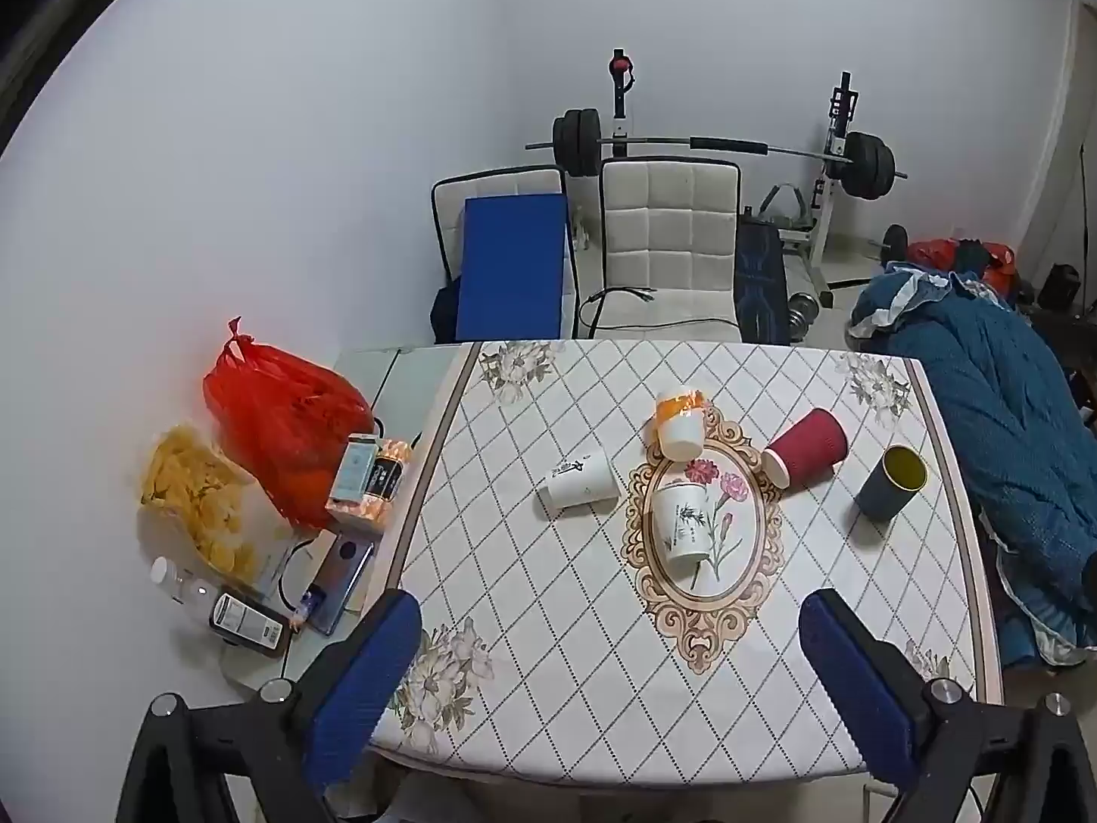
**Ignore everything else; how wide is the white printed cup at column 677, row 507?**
approx. 7 cm

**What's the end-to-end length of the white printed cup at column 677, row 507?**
approx. 10 cm

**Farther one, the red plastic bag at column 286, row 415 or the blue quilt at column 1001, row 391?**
the blue quilt

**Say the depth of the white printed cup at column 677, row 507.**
approx. 58 cm

